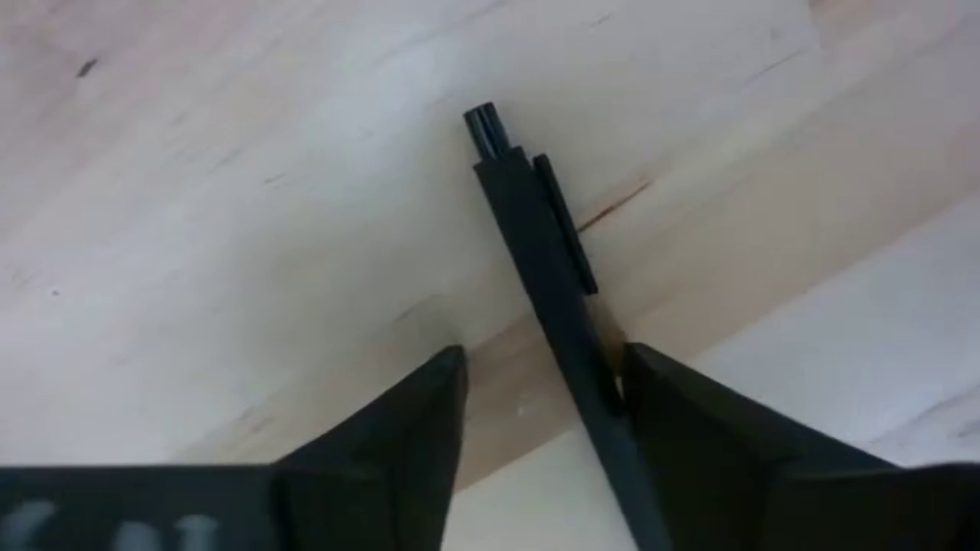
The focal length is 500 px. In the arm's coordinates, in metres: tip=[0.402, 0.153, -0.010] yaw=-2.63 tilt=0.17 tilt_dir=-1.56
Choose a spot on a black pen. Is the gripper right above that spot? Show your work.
Black pen: pixel (539, 262)
Spot straight below the gripper: (540, 367)
Gap right in the image ≈ -0.001 m
Gap up in the image ≈ 0.025 m
Image right, in the arm's axes = (cos(yaw), sin(yaw)) = (cos(-2.63), sin(-2.63)) = (-0.872, -0.490)
Image up, in the arm's axes = (-sin(yaw), cos(yaw)) = (0.490, -0.872)
Move = gap right × image right + gap up × image up = -0.001 × (-0.872, -0.490) + 0.025 × (0.490, -0.872) = (0.013, -0.021) m
Goal = tip + move = (0.402, 0.153) + (0.013, -0.021) = (0.415, 0.132) m
Length of the move = √(0.013² + (-0.021)²) = 0.025 m
Lined up (within 0.02 m)? 0.025 ≥ 0.02, so no
